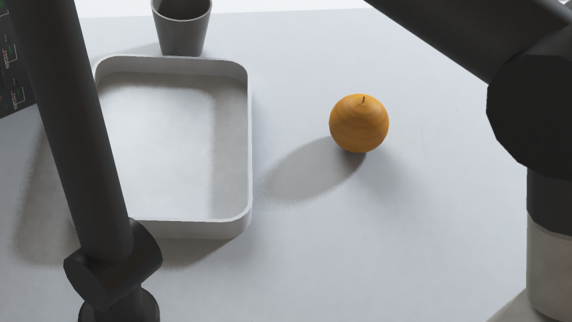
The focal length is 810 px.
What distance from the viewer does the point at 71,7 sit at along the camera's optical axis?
0.605 m

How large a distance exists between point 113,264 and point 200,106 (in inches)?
16.41

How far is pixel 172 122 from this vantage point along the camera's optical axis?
109.8cm

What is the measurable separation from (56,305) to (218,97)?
0.389 metres

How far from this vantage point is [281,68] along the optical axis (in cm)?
120.4

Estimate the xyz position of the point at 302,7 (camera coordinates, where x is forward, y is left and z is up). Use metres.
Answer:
(2.760, -0.055, 0.521)

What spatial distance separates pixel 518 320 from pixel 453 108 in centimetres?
77.0

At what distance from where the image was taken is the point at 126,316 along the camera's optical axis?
2.651 ft

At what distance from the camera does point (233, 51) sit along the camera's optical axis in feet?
4.011

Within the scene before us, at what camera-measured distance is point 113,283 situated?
744mm

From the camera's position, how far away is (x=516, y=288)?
95.4 cm

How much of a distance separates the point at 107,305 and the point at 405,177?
1.519 ft

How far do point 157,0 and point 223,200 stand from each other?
1.124 feet

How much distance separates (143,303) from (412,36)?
658 mm

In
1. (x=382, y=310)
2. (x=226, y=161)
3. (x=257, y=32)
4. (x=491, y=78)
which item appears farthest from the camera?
(x=257, y=32)

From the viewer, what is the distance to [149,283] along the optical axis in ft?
2.999

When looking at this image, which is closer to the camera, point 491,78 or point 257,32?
point 491,78

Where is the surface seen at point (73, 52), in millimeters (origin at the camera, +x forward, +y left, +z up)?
(618, 162, 83)

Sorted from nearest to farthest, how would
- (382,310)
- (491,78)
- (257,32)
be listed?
1. (491,78)
2. (382,310)
3. (257,32)

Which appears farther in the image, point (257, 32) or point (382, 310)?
point (257, 32)

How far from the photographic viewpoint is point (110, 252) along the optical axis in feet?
2.423

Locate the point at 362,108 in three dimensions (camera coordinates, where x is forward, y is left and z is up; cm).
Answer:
(104.5, -9.9, 6.7)
